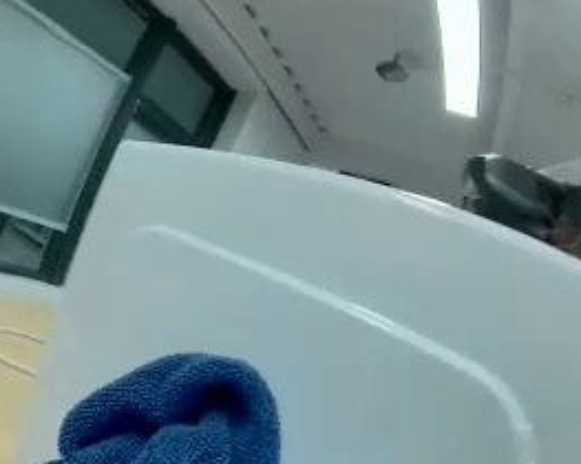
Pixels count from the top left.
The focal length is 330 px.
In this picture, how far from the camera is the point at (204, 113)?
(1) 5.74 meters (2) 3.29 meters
(2)
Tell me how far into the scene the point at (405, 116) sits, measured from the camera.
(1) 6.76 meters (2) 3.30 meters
(2)
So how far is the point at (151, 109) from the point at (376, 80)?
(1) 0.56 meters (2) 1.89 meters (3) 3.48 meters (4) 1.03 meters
(2)
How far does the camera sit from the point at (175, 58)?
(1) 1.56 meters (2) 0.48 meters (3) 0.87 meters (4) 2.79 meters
(4)
